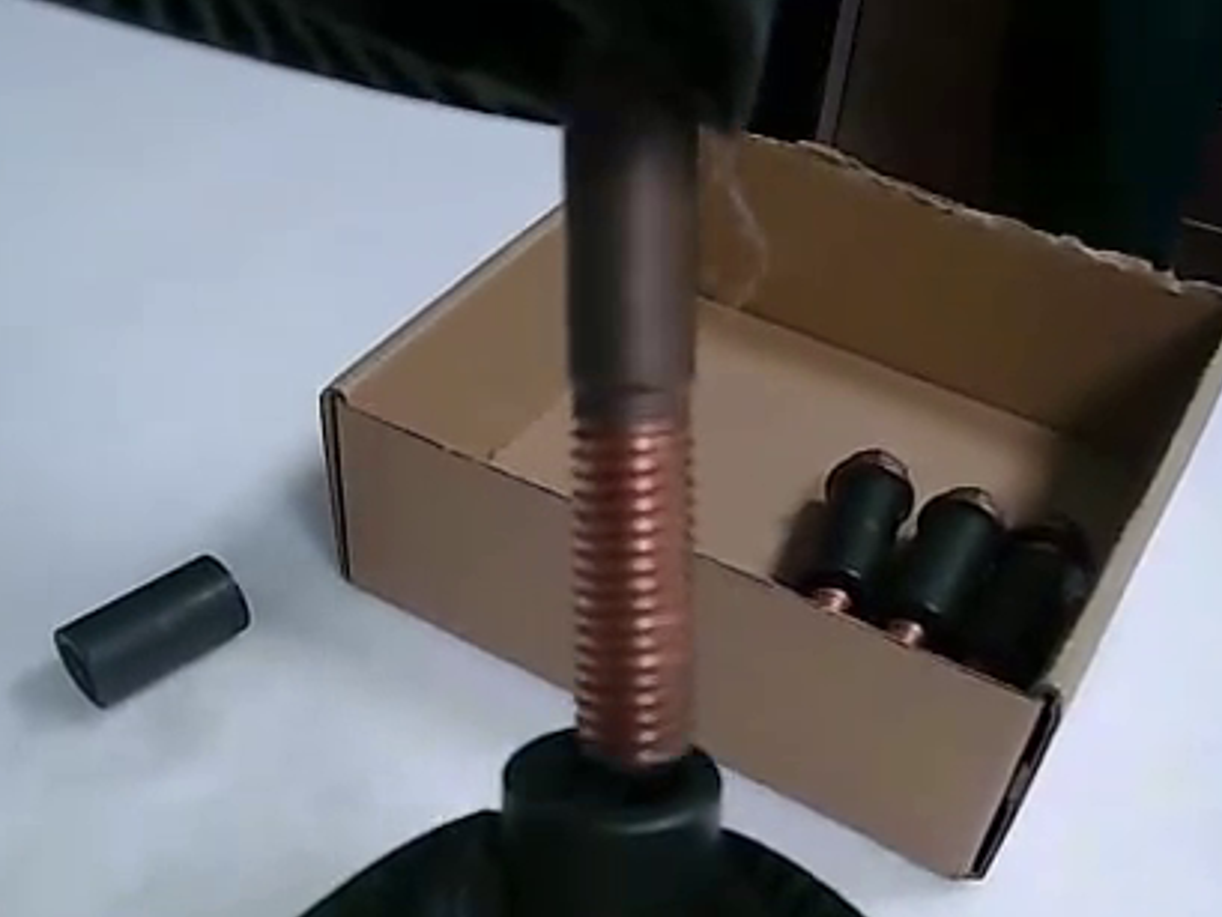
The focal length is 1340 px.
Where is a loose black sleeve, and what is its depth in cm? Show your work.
Position in the image: (147, 631)
Edge pixels: (71, 674), (238, 589)
Span in pixels = √((238 - 71)² + (674 - 589)²) = 187 px
Actual span ≈ 3.6 cm
Depth = focal length × actual span / span in pixels = 1340 × 3.6 / 187 = 25.8 cm
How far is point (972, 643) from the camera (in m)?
0.285
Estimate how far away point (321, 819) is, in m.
0.251
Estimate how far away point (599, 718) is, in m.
0.117
